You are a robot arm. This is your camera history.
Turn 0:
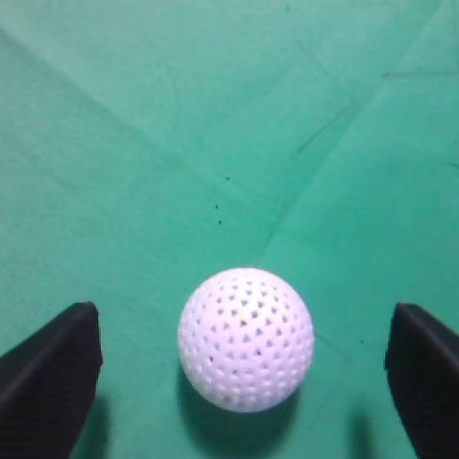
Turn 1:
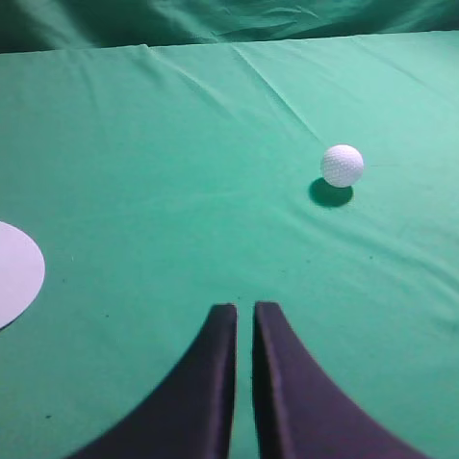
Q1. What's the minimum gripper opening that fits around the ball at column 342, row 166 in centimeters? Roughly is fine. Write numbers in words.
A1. Four centimetres.

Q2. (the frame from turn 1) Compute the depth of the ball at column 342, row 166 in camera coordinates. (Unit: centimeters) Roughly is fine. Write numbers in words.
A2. Forty-three centimetres.

